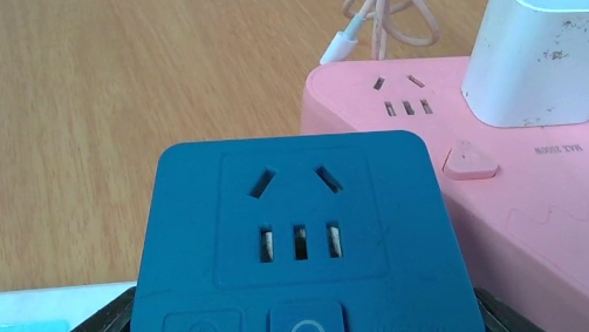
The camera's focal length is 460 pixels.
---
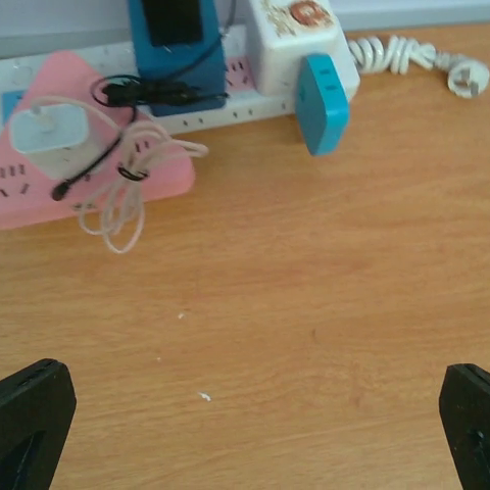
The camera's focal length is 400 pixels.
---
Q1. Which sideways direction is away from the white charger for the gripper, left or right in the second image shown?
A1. right

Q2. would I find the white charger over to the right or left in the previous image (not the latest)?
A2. right

